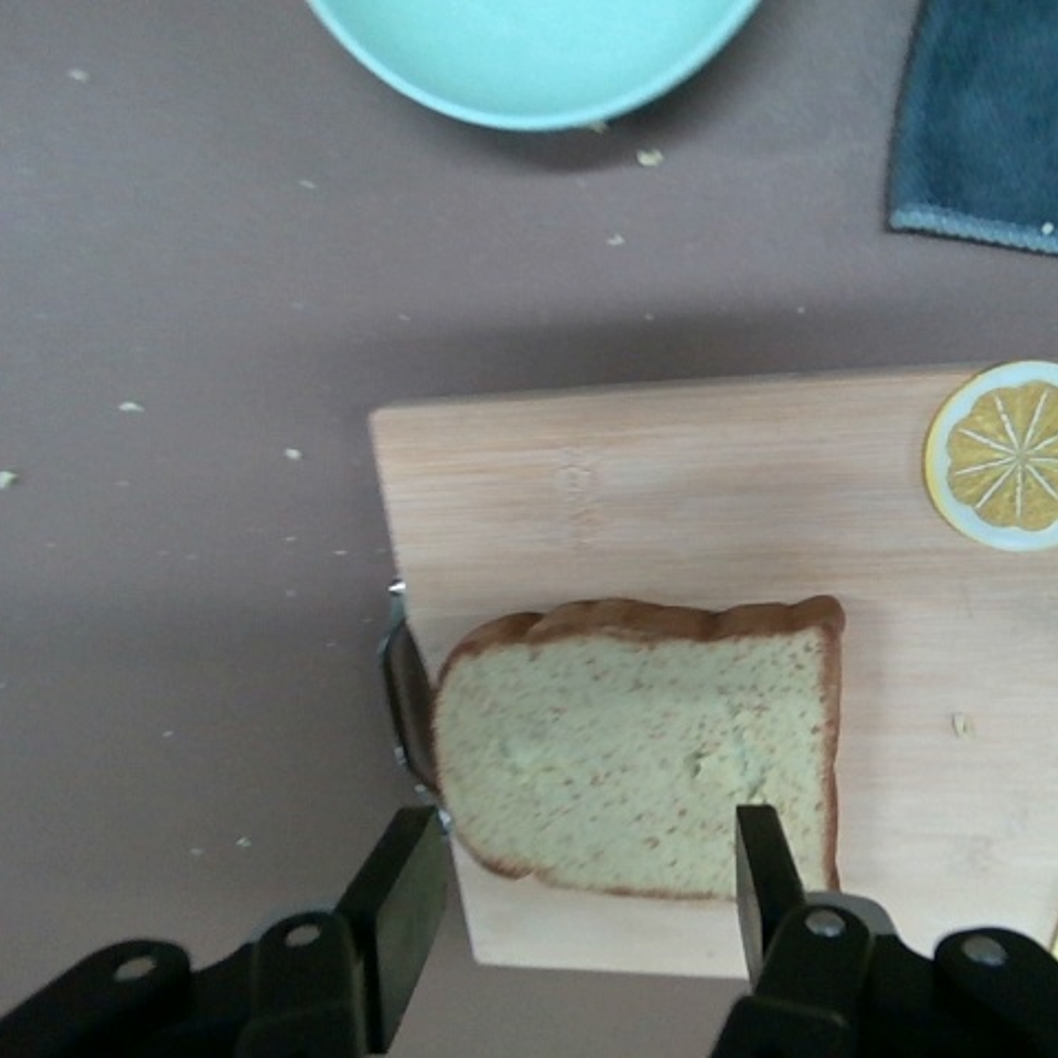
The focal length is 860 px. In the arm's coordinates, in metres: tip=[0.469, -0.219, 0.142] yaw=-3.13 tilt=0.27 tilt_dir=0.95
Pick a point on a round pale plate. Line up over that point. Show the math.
Round pale plate: pixel (534, 65)
Where the gripper would land: (671, 579)
Offset right in the picture ≈ -0.034 m
Offset up in the picture ≈ 0.155 m
Picture right, in the arm's axes = (cos(yaw), sin(yaw)) = (cos(-3.13), sin(-3.13)) = (-1.000, -0.012)
Picture up, in the arm's axes = (-sin(yaw), cos(yaw)) = (0.012, -1.000)
Move = offset right × picture right + offset up × picture up = -0.034 × (-1.000, -0.012) + 0.155 × (0.012, -1.000) = (0.036, -0.155) m
New position = tip + move = (0.469, -0.219) + (0.036, -0.155) = (0.505, -0.374) m
Length of the move = √(0.036² + (-0.155)²) = 0.159 m
Lined up to begin with (within 0.02 m)? 0.159 ≥ 0.02, so no
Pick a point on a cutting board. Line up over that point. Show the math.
Cutting board: pixel (699, 494)
Where the gripper would land: (671, 579)
Offset right in the picture ≈ 0.009 m
Offset up in the picture ≈ 0.031 m
Picture right, in the arm's axes = (cos(yaw), sin(yaw)) = (cos(-3.13), sin(-3.13)) = (-1.000, -0.012)
Picture up, in the arm's axes = (-sin(yaw), cos(yaw)) = (0.012, -1.000)
Move = offset right × picture right + offset up × picture up = 0.009 × (-1.000, -0.012) + 0.031 × (0.012, -1.000) = (-0.009, -0.031) m
New position = tip + move = (0.469, -0.219) + (-0.009, -0.031) = (0.460, -0.250) m
Length of the move = √((-0.009)² + (-0.031)²) = 0.032 m
Lined up to begin with (within 0.02 m)? 0.032 ≥ 0.02, so no
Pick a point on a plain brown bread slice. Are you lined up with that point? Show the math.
Plain brown bread slice: pixel (607, 728)
Where the gripper would land: (671, 579)
Offset right in the picture ≈ -0.021 m
Offset up in the picture ≈ -0.049 m
Picture right, in the arm's axes = (cos(yaw), sin(yaw)) = (cos(-3.13), sin(-3.13)) = (-1.000, -0.012)
Picture up, in the arm's axes = (-sin(yaw), cos(yaw)) = (0.012, -1.000)
Move = offset right × picture right + offset up × picture up = -0.021 × (-1.000, -0.012) + (-0.049) × (0.012, -1.000) = (0.020, 0.049) m
New position = tip + move = (0.469, -0.219) + (0.020, 0.049) = (0.489, -0.170) m
Length of the move = √(0.020² + 0.049²) = 0.053 m
Lined up (within 0.02 m)? 0.053 ≥ 0.02, so no
